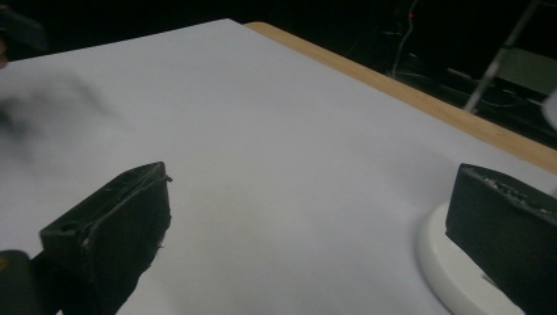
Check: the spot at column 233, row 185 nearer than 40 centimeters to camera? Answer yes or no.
yes
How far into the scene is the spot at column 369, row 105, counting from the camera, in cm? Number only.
41.7
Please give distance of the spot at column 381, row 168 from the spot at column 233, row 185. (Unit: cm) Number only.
16.6
